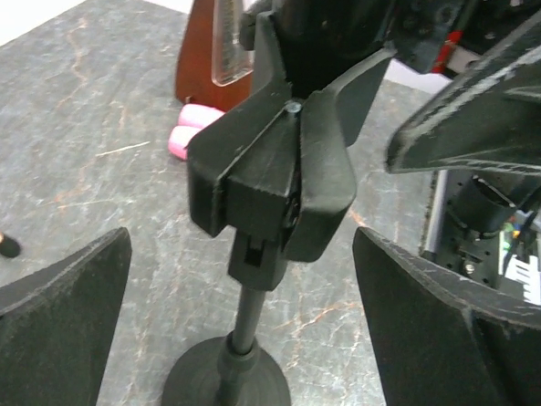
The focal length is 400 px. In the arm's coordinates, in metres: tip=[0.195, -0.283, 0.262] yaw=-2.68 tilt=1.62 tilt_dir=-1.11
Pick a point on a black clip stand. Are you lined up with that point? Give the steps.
Black clip stand: at (271, 180)
Spot straight below the gripper: (241, 237)
Error right in the picture ~ 0.003 m
Error up in the picture ~ -0.026 m (measured in the arm's xy plane; from this camera angle, the point appears above the landing spot)
Picture right, in the arm's axes = (cos(yaw), sin(yaw)) = (cos(-2.68), sin(-2.68)) = (-0.895, -0.445)
Picture up, in the arm's axes = (-sin(yaw), cos(yaw)) = (0.445, -0.895)
Move = error right * picture right + error up * picture up = 0.003 * (-0.895, -0.445) + (-0.026) * (0.445, -0.895) = (-0.014, 0.022) m
Target = tip + move = (0.195, -0.283) + (-0.014, 0.022) = (0.181, -0.261) m
Length of the move = sqrt((-0.014)**2 + 0.022**2) = 0.026 m
Lined up (within 0.02 m)? 0.026 >= 0.02, so no
